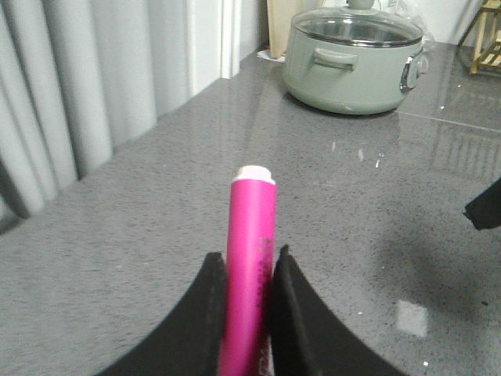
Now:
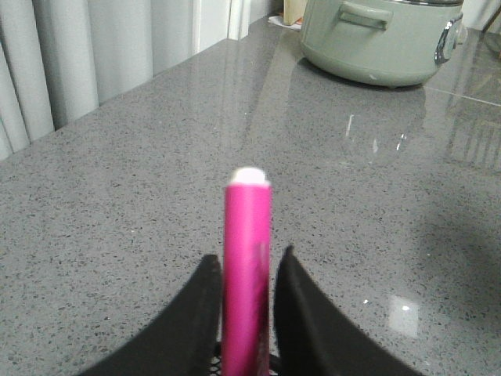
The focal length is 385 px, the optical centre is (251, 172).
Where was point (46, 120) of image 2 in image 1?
[71, 172]
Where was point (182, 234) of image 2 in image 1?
[185, 263]
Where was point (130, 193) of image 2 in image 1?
[142, 231]
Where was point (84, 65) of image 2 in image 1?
[99, 124]
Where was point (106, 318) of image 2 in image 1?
[128, 333]
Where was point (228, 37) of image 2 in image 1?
[221, 76]
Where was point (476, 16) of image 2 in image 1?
[452, 30]
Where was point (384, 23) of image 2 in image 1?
[351, 65]
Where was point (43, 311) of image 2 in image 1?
[80, 331]
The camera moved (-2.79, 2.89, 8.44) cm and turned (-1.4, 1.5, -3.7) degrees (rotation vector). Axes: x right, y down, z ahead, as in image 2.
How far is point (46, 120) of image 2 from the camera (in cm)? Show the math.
Match in image 1: (71, 172)
Lens distortion: small
With the camera's turn undone = (71, 172) rotated by (1.4, -1.5, 3.7) degrees = (59, 150)
Shift in y = 150 - 120 = 30 px
Pixels from centre = 150 - 172 = -22 px
Depth = (focal length * move down - pixels from centre * move ahead) / shift = (385 * 2.89 - (-22) * 8.44) / 30 = (1112.65 - (-185.68)) / 30 = 1298.33 / 30 = 43.3 cm
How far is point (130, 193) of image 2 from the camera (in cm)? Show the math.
Match in image 1: (142, 231)
Lens distortion: small
With the camera's turn undone = (142, 231) rotated by (1.4, -1.5, 3.7) degrees = (128, 214)
Shift in y = 214 - 193 = 21 px
Pixels from centre = 214 - 172 = 42 px
Depth = (focal length * move down - pixels from centre * move ahead) / shift = (385 * 2.89 - 42 * 8.44) / 21 = (1112.65 - 354.48) / 21 = 758.17 / 21 = 36.1 cm
